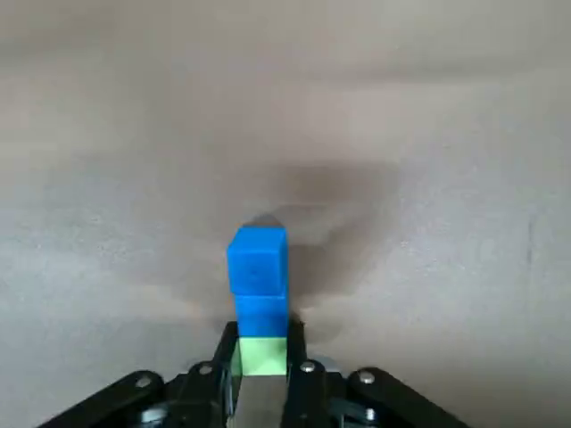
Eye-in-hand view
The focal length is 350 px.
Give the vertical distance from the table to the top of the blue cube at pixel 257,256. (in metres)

approximately 0.027 meters

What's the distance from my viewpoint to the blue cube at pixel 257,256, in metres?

approximately 0.118 meters

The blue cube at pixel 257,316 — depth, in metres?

approximately 0.133 meters

